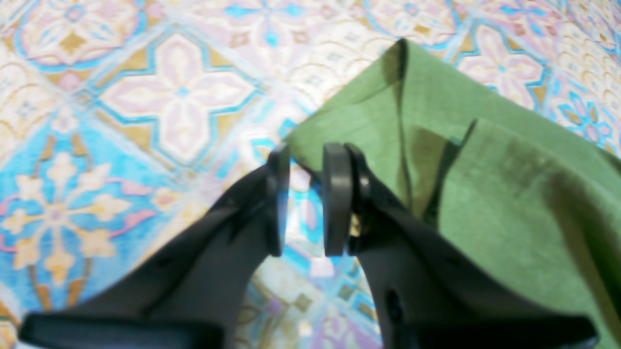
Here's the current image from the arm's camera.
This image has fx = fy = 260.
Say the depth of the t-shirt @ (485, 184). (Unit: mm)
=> 157
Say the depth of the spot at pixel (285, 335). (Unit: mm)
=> 131
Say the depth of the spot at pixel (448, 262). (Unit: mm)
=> 61
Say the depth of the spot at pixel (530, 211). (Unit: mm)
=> 157
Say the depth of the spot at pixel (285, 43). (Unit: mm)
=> 183
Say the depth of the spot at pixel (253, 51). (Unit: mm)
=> 178
